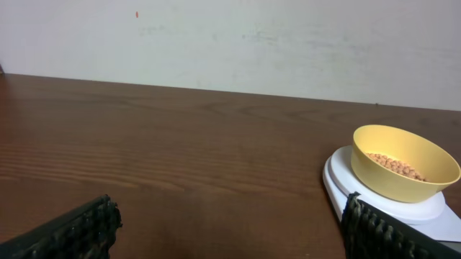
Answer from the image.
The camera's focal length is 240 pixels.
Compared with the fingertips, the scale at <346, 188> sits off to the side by 14.5 centimeters right.
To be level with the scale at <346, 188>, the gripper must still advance 16.3 centimeters.
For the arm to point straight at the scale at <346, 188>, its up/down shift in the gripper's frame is 12.6 centimeters down.
